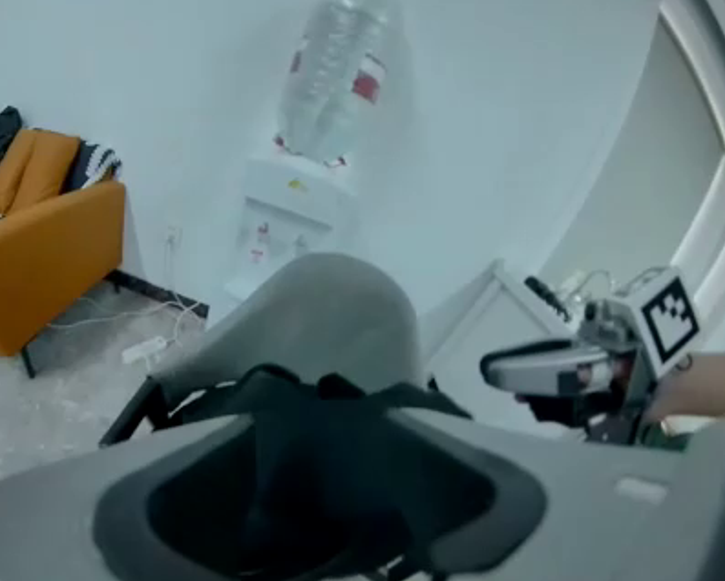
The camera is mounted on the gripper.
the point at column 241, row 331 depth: 0.429 meters
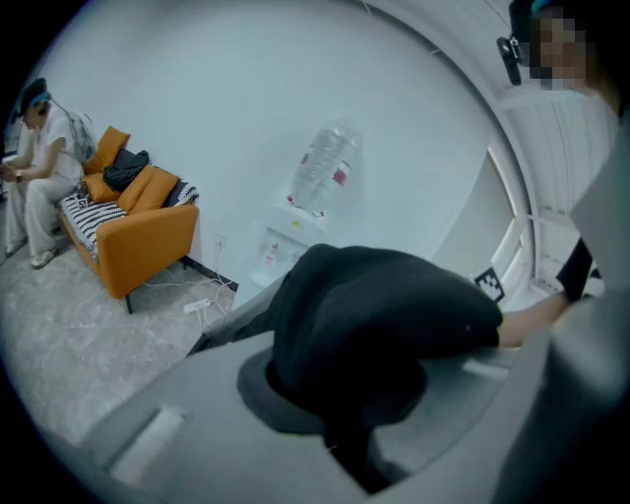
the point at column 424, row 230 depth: 1.100 meters
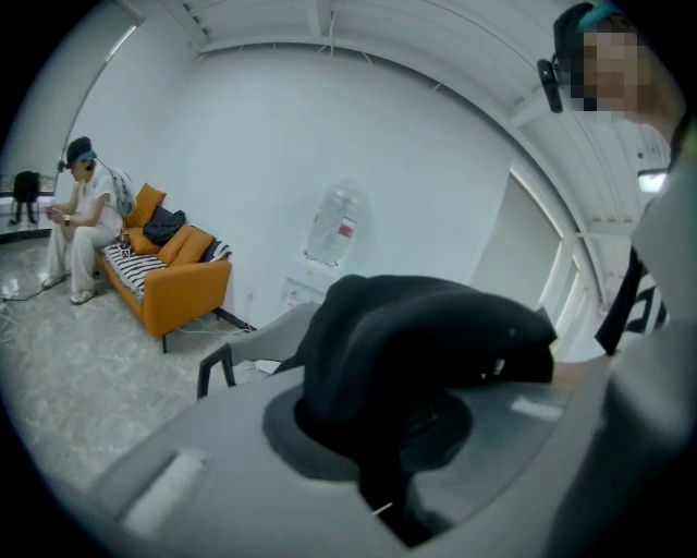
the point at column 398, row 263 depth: 1.227 meters
